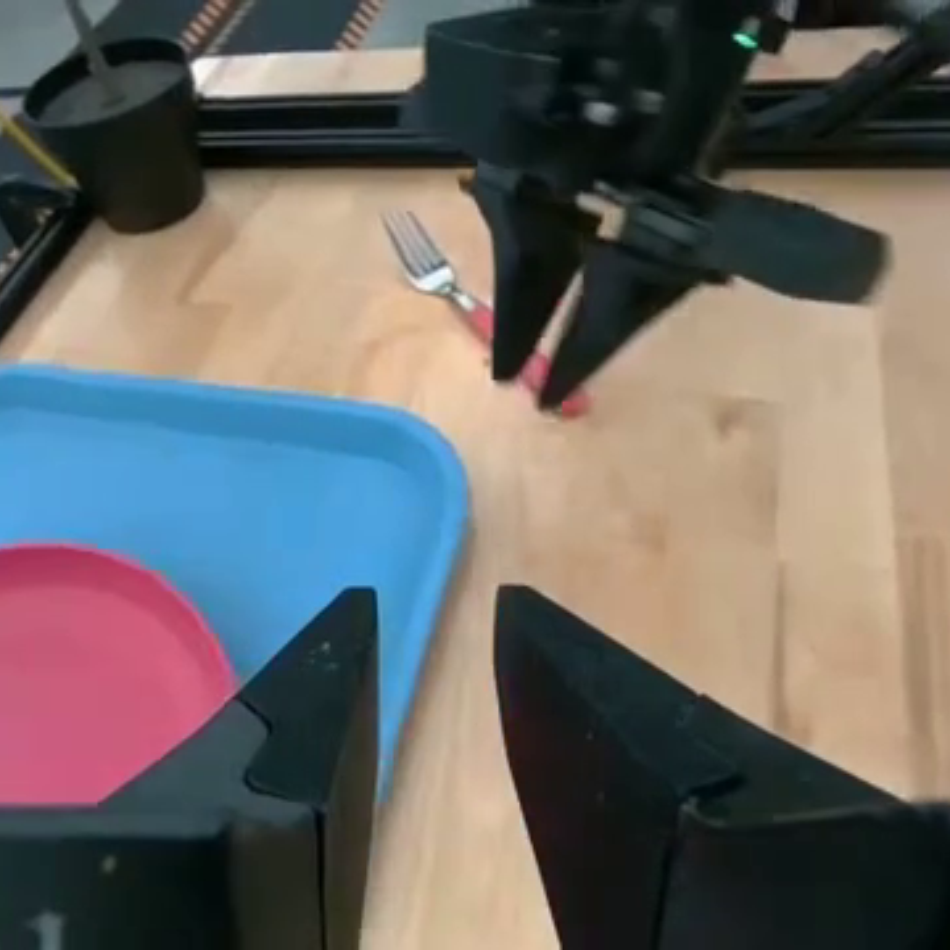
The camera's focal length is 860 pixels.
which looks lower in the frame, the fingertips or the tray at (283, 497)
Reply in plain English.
The fingertips are lower in the frame.

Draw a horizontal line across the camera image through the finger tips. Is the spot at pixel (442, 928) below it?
Yes.

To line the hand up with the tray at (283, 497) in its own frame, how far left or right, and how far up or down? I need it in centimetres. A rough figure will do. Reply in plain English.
Move the gripper 5 centimeters left and 10 centimeters down.

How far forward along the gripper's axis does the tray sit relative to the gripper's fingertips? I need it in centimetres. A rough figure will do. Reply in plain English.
32 centimeters in the pointing direction.

